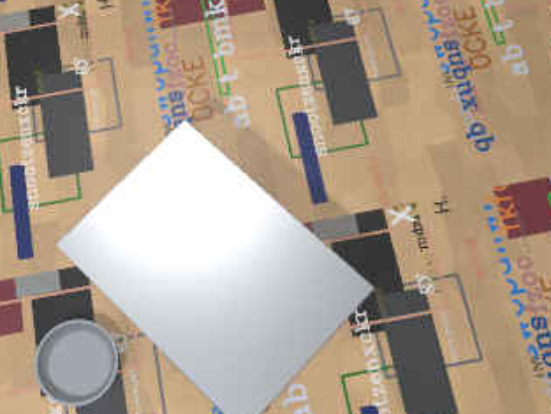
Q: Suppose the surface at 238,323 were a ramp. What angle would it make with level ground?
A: Approx. 0 deg
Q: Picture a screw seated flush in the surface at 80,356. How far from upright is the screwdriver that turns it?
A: Approx. 0 deg
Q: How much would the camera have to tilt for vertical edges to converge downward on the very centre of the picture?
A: Approx. 16 deg
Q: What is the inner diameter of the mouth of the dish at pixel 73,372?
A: Approx. 5.6 cm
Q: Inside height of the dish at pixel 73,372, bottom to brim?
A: Approx. 1.0 cm
